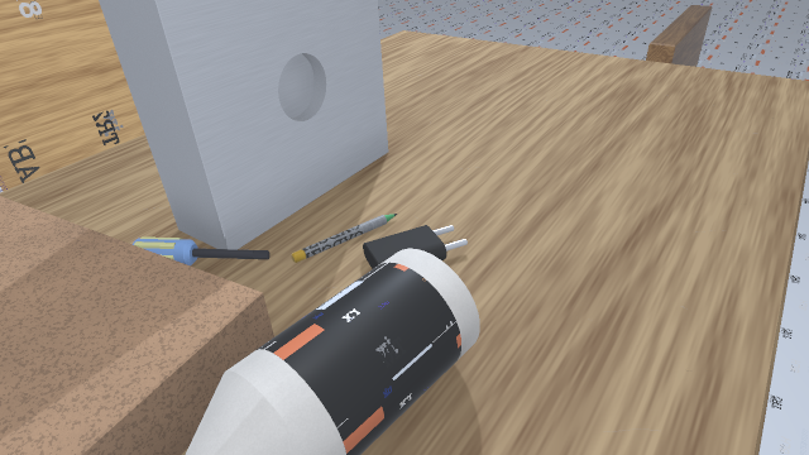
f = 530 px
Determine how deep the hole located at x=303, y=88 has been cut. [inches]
0.5 in
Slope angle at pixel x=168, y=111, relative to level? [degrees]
90°
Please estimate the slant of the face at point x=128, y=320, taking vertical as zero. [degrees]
90°
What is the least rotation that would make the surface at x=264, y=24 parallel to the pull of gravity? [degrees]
0°
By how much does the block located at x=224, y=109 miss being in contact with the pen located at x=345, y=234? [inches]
1.7 in
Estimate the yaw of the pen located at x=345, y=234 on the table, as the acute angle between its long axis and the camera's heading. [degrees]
56°
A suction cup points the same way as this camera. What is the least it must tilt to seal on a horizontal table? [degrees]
56°
